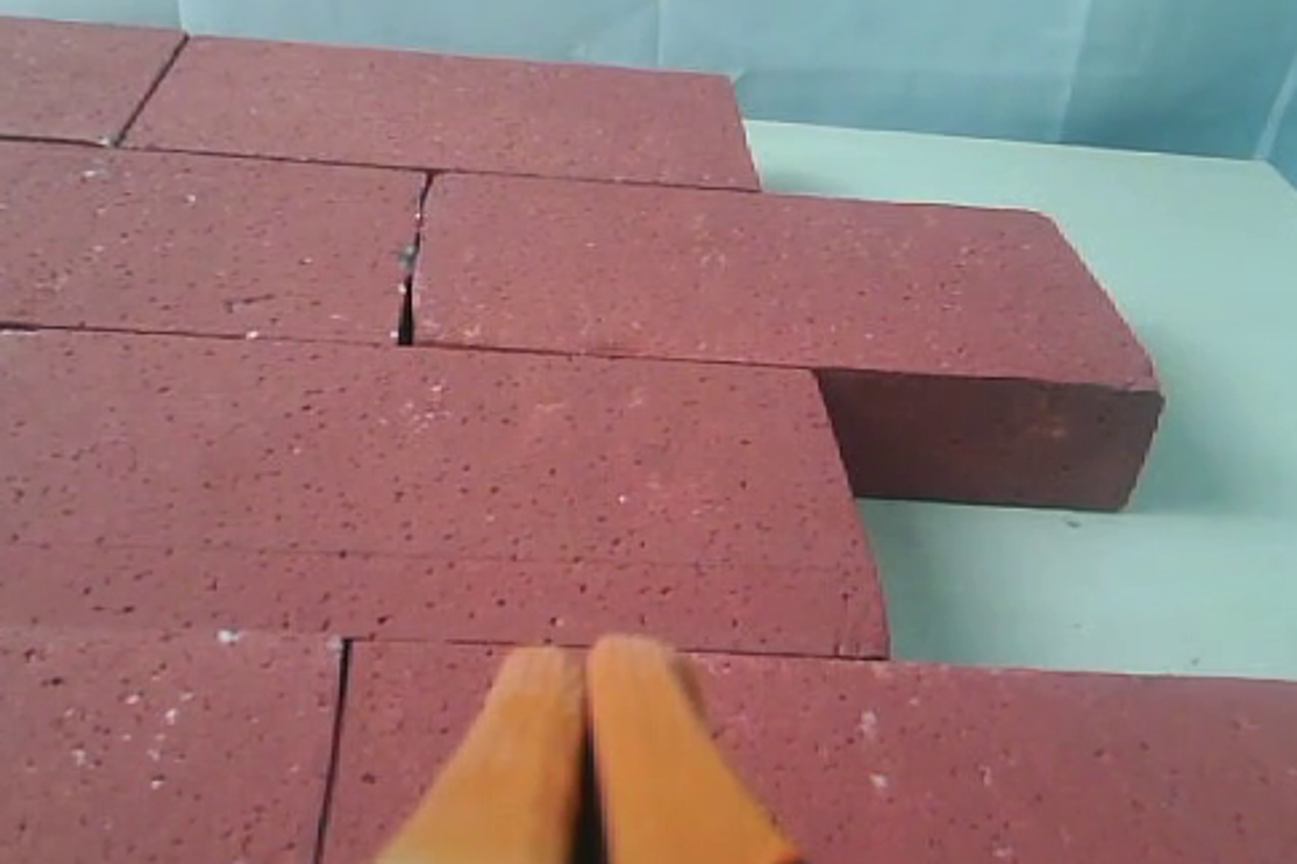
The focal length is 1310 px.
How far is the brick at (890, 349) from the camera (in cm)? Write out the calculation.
Real size ≈ 23.1 cm
Opposite edges: (415, 318), (1152, 367)
Size in pixels = √((1152 - 415)² + (367 - 318)²) = 739 px
Depth = focal length · real size / size in pixels = 1310 · 23.1 / 739 = 40.9 cm
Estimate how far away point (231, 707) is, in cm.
27.2
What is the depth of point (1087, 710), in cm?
29.4
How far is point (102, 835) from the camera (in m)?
0.247
